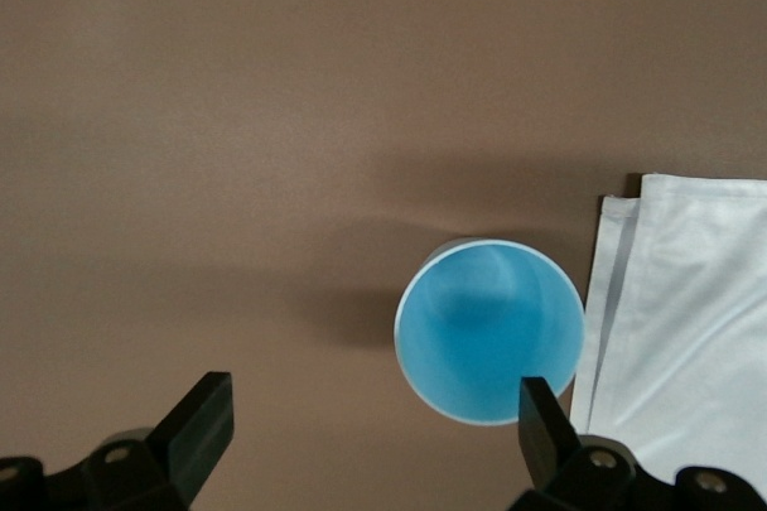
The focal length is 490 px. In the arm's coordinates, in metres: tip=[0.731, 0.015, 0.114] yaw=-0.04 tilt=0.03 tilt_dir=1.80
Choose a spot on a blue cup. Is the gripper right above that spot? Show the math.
Blue cup: at (488, 316)
Going straight down, the gripper lands at: (392, 310)
Gap right in the picture ≈ 0.055 m
Gap up in the picture ≈ -0.004 m
Picture right, in the arm's axes = (cos(yaw), sin(yaw)) = (cos(-0.04), sin(-0.04)) = (0.999, -0.040)
Picture up, in the arm's axes = (-sin(yaw), cos(yaw)) = (0.040, 0.999)
Move = gap right × picture right + gap up × picture up = 0.055 × (0.999, -0.040) + (-0.004) × (0.040, 0.999) = (0.055, -0.006) m
Target = tip + move = (0.731, 0.015) + (0.055, -0.006) = (0.786, 0.009) m
Distance to move = √(0.055² + (-0.006)²) = 0.055 m
Lined up (within 0.02 m)? 0.055 ≥ 0.02, so no
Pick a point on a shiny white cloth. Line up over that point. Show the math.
Shiny white cloth: at (694, 369)
Going straight down, the gripper lands at: (392, 310)
Gap right in the picture ≈ 0.173 m
Gap up in the picture ≈ -0.036 m
Picture right, in the arm's axes = (cos(yaw), sin(yaw)) = (cos(-0.04), sin(-0.04)) = (0.999, -0.040)
Picture up, in the arm's axes = (-sin(yaw), cos(yaw)) = (0.040, 0.999)
Move = gap right × picture right + gap up × picture up = 0.173 × (0.999, -0.040) + (-0.036) × (0.040, 0.999) = (0.171, -0.043) m
Target = tip + move = (0.731, 0.015) + (0.171, -0.043) = (0.902, -0.028) m
Distance to move = √(0.171² + (-0.043)²) = 0.176 m
Already lined up (within 0.02 m)? 0.176 ≥ 0.02, so no
